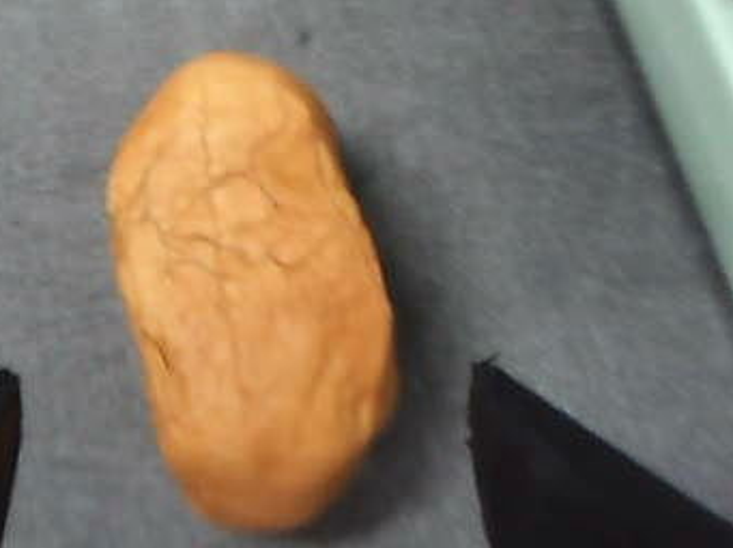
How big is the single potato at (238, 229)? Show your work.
Physical size: about 9.0 cm
Endpoints: (194, 58), (313, 518)
Size in pixels = sqrt((313 - 194)^2 + (518 - 58)^2) = 475 px
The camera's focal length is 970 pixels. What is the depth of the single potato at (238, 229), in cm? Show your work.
Depth = focal length * physical size / size in pixels = 970 * 9.0 / 475 = 18.4 cm
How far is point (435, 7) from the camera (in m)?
0.248
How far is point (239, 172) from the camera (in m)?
0.182
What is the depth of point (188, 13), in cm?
24.7
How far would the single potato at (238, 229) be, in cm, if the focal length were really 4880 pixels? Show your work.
Depth = focal length * physical size / size in pixels = 4880 * 9.0 / 475 = 92.5 cm
